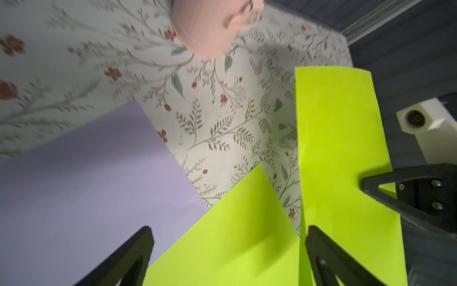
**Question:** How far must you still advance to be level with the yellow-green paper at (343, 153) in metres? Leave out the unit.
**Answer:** 0.101

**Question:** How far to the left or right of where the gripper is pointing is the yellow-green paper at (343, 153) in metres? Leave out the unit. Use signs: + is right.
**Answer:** 0.136

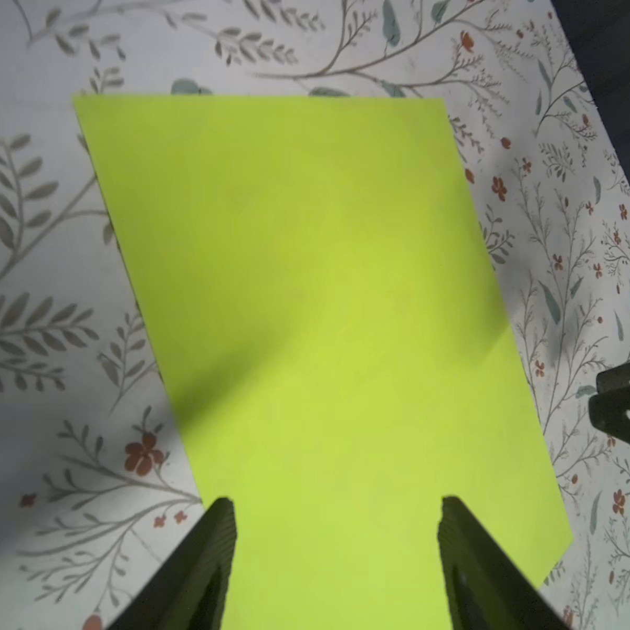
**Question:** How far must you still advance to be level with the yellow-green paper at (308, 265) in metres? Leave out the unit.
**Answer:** 0.101

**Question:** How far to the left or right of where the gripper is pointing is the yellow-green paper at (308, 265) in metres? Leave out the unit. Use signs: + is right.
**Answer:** -0.012

